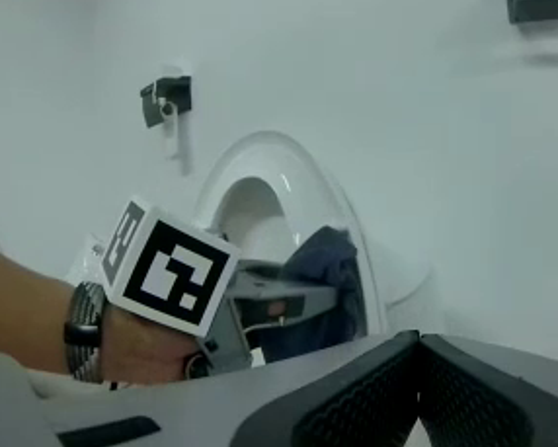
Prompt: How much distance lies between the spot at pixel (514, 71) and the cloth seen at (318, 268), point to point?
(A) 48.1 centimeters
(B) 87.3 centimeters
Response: A

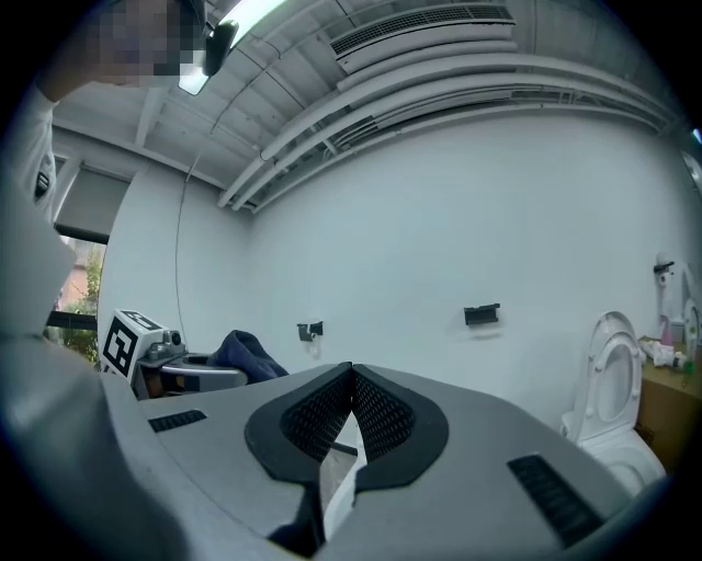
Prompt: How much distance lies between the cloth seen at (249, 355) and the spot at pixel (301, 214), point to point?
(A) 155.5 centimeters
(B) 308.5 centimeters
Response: A

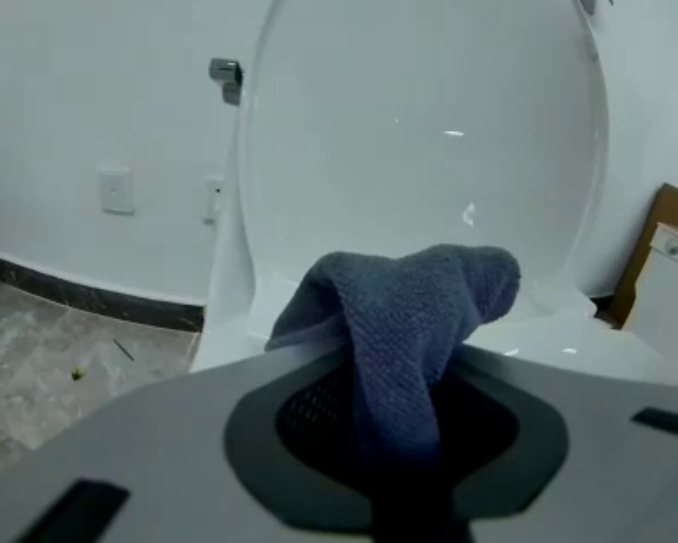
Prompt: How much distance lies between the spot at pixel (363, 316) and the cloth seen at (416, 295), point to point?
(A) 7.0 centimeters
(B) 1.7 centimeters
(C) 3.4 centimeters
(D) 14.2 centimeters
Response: B

